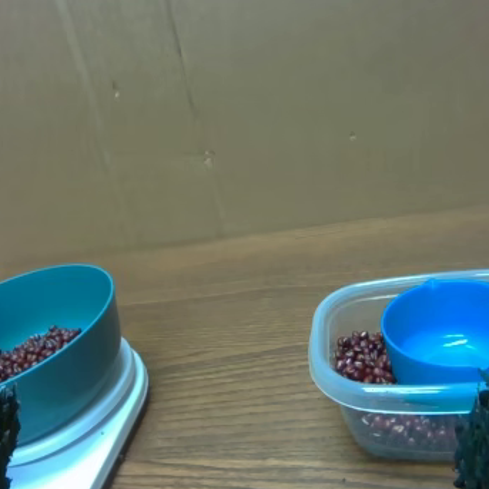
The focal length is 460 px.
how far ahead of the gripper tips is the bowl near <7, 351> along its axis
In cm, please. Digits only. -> 25.6
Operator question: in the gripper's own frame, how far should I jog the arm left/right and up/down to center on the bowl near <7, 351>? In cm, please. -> left by 21.1 / down by 18.4
